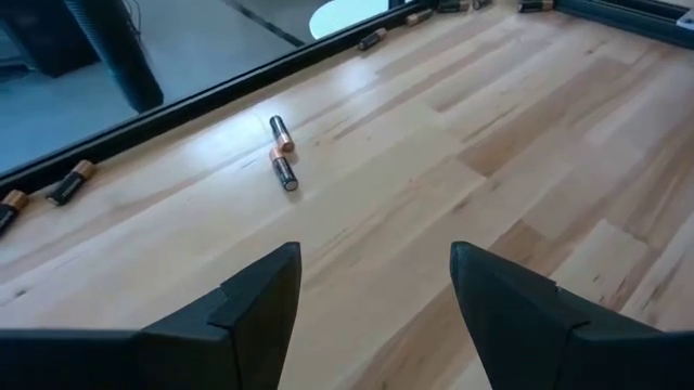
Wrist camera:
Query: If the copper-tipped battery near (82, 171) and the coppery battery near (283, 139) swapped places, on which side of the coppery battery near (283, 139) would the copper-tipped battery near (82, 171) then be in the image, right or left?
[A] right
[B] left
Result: A
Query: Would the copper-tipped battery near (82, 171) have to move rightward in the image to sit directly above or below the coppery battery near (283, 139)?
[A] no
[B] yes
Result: B
